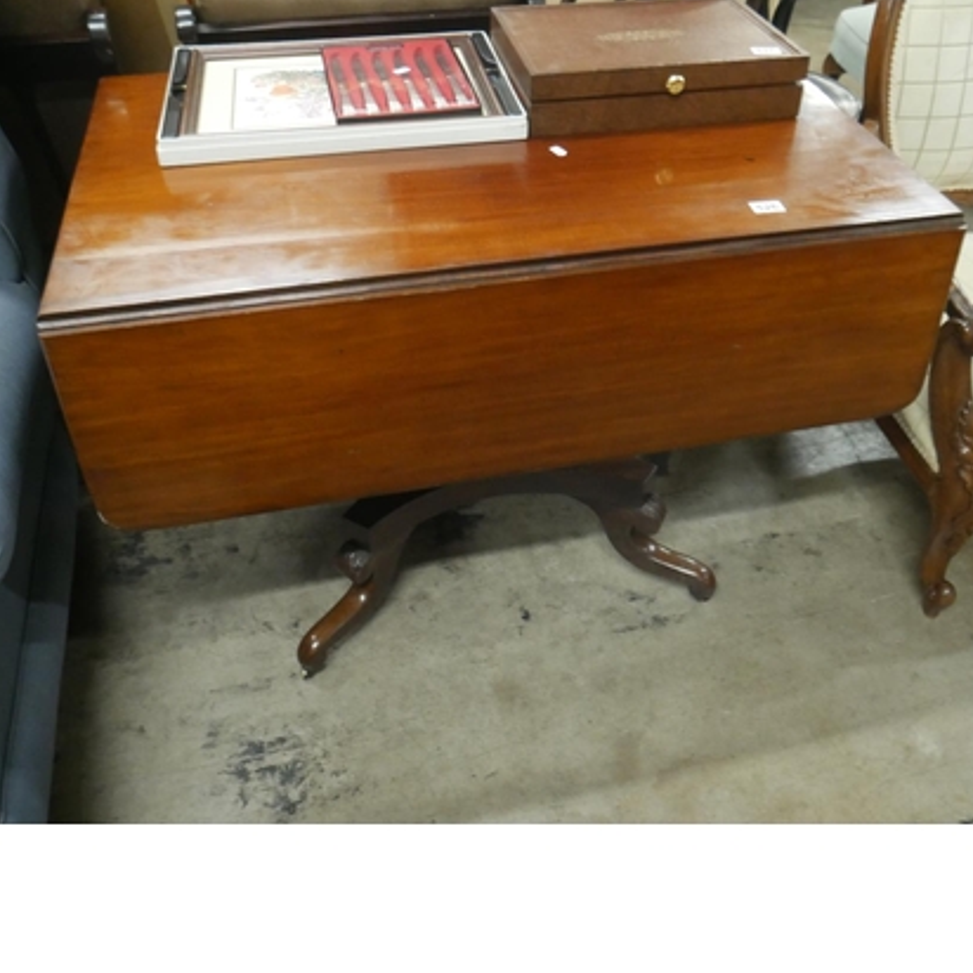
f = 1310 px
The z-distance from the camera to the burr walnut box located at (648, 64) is 5.4 ft.
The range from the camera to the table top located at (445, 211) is 5.0 ft.
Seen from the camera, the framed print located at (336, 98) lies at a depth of 5.5 ft.
